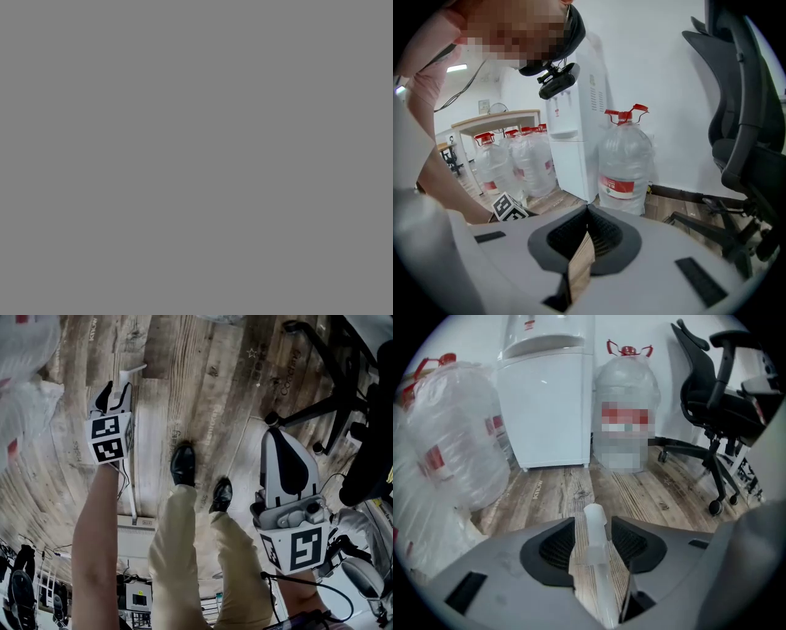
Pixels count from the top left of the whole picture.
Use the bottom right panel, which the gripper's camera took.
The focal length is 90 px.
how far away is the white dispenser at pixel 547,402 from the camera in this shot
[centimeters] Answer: About 21 cm.
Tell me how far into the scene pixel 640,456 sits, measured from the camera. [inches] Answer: About 15 in.
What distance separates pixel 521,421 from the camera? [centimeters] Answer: About 23 cm.
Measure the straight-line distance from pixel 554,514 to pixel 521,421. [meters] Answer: About 0.29 m.
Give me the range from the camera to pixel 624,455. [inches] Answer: About 14 in.
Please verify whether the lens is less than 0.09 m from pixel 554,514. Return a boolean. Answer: False
